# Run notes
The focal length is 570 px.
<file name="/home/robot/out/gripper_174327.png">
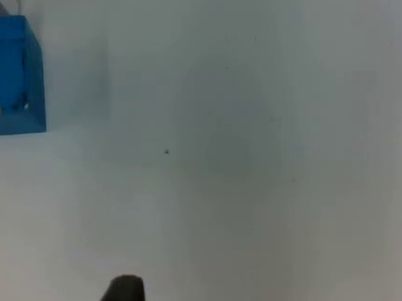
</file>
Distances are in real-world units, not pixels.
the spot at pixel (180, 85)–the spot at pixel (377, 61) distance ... 4.6 inches
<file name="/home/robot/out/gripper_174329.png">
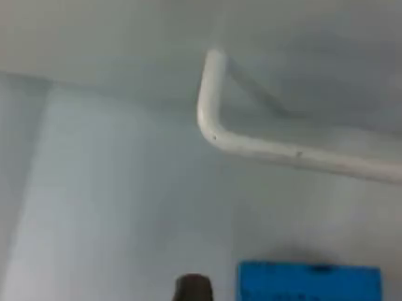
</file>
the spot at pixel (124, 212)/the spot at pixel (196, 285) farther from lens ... The spot at pixel (124, 212)
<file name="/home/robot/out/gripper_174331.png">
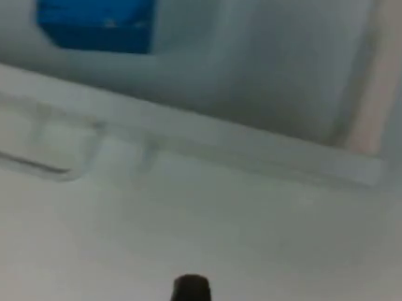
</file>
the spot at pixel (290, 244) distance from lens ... 11.9 inches
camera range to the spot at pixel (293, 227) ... 11.9 inches
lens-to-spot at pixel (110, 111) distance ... 9.1 inches
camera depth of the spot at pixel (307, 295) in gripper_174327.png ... 12.6 inches
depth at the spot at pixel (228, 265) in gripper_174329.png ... 10.3 inches
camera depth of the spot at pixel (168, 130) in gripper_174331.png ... 9.1 inches
